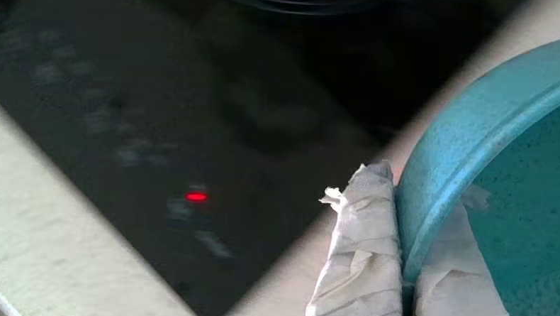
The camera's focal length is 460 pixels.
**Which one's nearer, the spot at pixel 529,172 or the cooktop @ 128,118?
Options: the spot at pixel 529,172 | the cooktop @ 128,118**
the spot at pixel 529,172

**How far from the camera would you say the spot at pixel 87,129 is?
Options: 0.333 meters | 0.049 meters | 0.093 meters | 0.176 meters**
0.333 meters

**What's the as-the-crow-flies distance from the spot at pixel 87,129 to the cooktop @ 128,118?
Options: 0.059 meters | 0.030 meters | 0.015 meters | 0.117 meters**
0.030 meters

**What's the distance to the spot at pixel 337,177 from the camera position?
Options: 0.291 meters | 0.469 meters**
0.291 meters

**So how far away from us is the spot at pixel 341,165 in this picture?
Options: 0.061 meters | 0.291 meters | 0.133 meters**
0.291 meters

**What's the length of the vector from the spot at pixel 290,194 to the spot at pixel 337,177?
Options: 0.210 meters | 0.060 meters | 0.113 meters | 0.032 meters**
0.032 meters

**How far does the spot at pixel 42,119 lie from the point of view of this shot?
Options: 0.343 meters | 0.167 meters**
0.343 meters

